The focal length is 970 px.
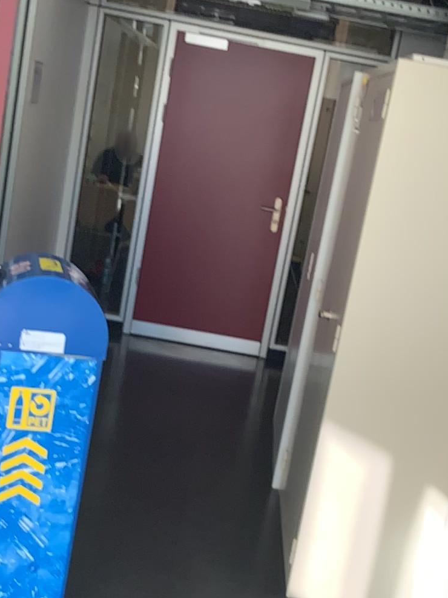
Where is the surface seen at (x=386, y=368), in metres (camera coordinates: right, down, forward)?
(0.56, 0.24, 3.30)

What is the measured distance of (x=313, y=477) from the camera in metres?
3.36

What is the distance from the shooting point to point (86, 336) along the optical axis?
2.90 m

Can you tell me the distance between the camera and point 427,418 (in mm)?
3343

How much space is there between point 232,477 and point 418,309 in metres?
1.61

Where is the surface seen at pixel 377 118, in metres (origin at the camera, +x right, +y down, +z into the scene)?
(0.63, -0.74, 3.97)

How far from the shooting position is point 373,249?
3237 millimetres

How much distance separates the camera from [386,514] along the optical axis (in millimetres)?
3415

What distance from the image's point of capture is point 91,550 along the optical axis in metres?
3.58

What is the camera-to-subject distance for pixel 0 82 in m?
2.89

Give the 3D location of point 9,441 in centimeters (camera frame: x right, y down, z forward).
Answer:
(-63, 42, 289)

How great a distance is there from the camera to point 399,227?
3.21 m

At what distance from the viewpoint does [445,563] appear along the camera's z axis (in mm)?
3246
